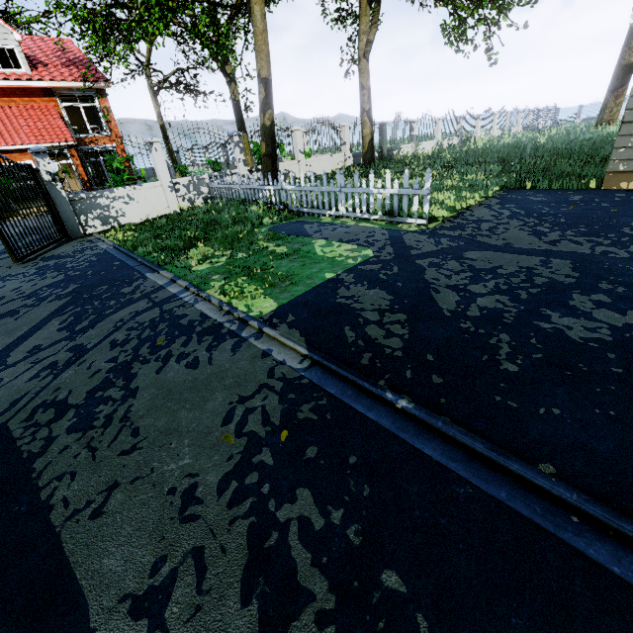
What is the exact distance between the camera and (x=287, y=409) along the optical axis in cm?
266

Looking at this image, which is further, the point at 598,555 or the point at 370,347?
the point at 370,347

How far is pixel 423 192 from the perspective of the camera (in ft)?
20.9

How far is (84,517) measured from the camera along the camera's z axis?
2.01 m

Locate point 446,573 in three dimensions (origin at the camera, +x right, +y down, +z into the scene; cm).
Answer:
(65, 128, 157)

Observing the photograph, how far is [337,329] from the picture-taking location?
3637mm

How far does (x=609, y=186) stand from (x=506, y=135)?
789 inches

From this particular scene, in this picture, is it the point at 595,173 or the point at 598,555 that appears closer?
the point at 598,555

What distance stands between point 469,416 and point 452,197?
6.88m

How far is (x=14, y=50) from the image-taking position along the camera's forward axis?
675 inches

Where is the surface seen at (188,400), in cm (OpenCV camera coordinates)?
(-116, 76, 288)

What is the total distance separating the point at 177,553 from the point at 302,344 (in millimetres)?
2037

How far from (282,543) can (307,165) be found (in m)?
16.5

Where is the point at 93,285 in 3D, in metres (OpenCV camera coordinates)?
(-4.19, -0.58, 5.94)

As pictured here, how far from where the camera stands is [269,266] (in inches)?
223

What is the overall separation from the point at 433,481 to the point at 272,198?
960cm

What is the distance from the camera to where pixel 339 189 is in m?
7.90

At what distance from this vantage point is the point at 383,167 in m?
15.4

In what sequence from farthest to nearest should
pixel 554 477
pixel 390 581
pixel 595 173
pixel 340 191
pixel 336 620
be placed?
pixel 595 173 → pixel 340 191 → pixel 554 477 → pixel 390 581 → pixel 336 620

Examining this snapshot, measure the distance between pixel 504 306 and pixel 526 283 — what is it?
696 millimetres

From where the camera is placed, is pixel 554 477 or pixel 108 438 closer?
pixel 554 477

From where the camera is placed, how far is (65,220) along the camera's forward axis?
9.98m

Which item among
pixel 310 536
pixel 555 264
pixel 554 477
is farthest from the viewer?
pixel 555 264
